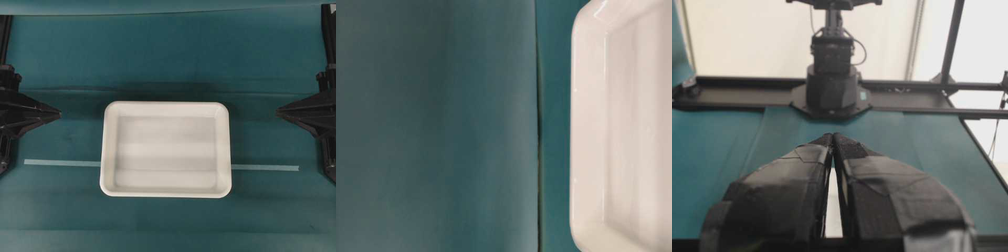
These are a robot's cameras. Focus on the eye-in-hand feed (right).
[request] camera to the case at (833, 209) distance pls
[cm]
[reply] 54.1
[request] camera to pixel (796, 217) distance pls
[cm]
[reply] 8.8
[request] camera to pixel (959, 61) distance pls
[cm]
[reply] 149.8
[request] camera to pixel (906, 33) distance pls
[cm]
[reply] 149.9
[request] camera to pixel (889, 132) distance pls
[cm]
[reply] 75.2
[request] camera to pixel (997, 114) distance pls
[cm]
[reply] 84.1
